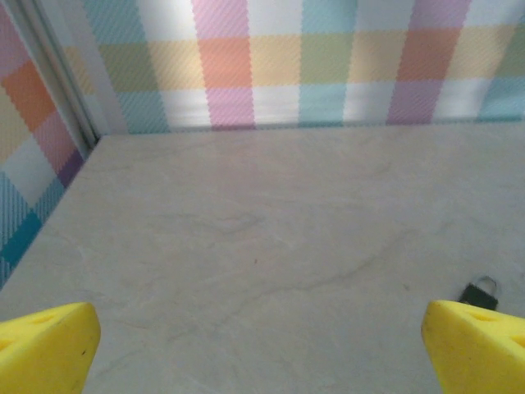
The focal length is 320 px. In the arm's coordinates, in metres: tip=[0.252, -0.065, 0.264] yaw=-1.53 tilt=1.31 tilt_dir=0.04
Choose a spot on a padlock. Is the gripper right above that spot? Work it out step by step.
Padlock: at (480, 290)
Where the gripper would land: below the image
Gap right in the image ≈ 0.239 m
Gap up in the image ≈ 0.148 m
Image right, in the arm's axes = (cos(yaw), sin(yaw)) = (cos(-1.53), sin(-1.53)) = (0.041, -0.999)
Image up, in the arm's axes = (-sin(yaw), cos(yaw)) = (0.999, 0.041)
Move = gap right × image right + gap up × image up = 0.239 × (0.041, -0.999) + 0.148 × (0.999, 0.041) = (0.158, -0.233) m
Goal = tip + move = (0.252, -0.065) + (0.158, -0.233) = (0.410, -0.298) m
Distance to move = √(0.158² + (-0.233)²) = 0.282 m
Lined up (within 0.02 m)? 0.282 ≥ 0.02, so no
